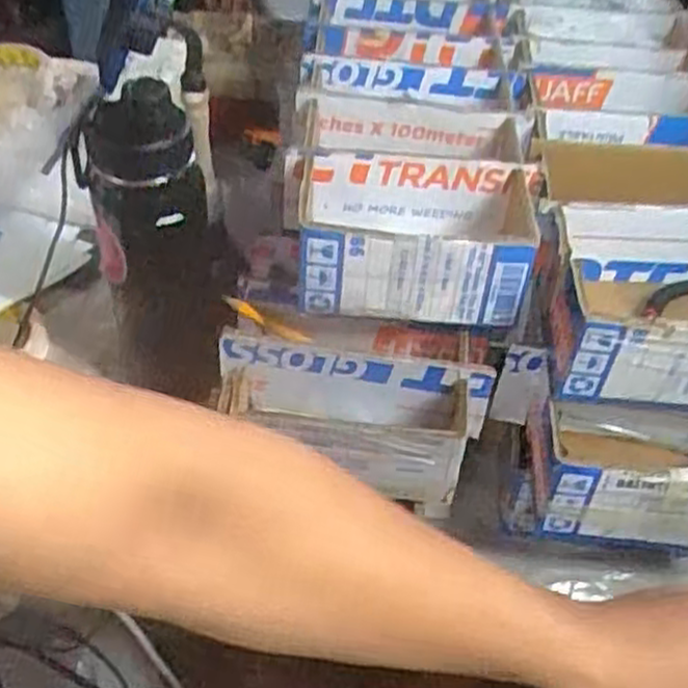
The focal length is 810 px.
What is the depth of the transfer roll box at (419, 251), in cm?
55.5
